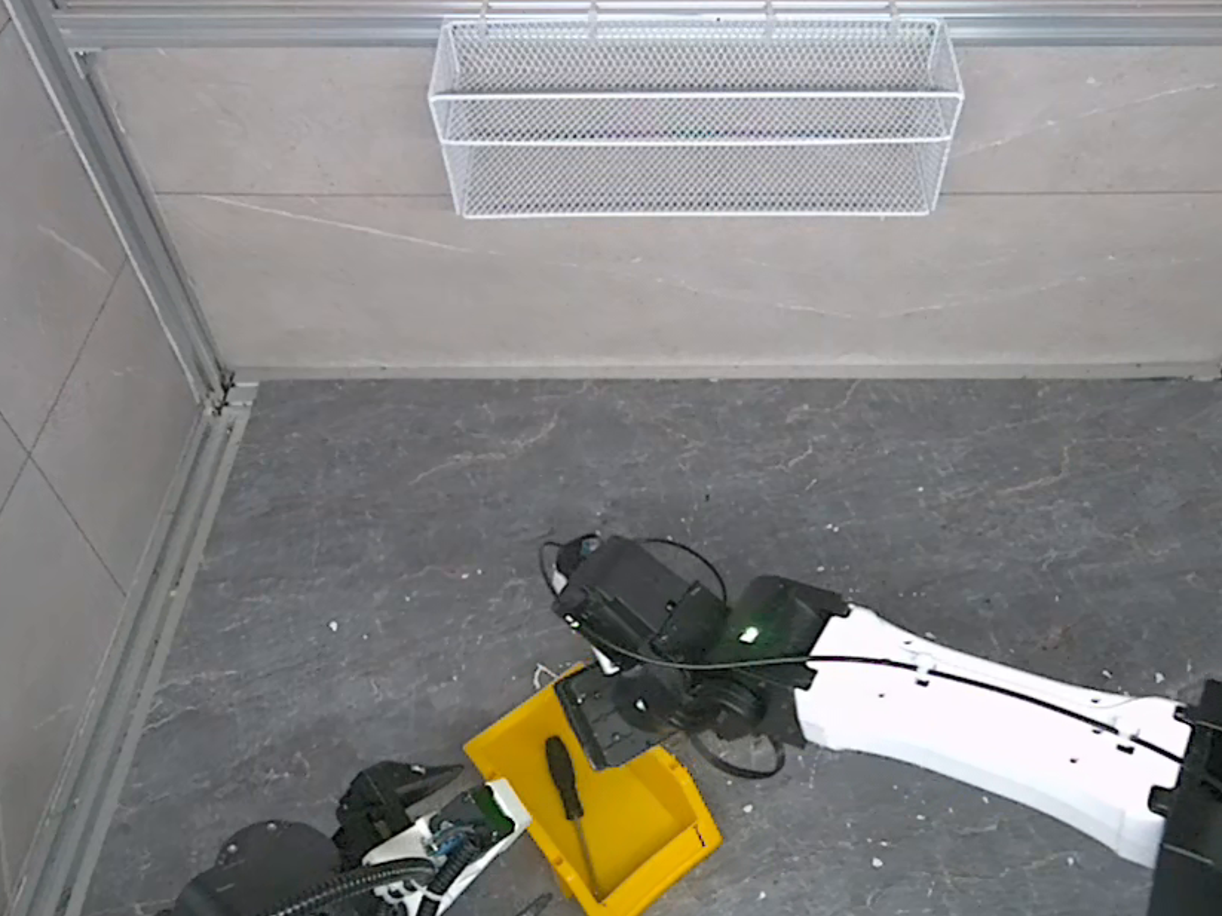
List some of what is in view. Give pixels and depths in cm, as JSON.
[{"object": "white wire mesh basket", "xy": [547, 112], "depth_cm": 92.4}]
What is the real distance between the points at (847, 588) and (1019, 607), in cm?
16.6
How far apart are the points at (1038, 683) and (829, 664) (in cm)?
10.2
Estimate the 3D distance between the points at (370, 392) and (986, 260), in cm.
69.5
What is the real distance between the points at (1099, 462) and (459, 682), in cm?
70.3
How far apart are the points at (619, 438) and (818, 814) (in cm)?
46.1
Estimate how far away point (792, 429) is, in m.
1.187
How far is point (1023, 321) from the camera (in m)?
1.222
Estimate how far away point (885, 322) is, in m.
1.221
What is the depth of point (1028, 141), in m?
1.051
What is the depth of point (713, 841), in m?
0.859
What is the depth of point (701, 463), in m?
1.155
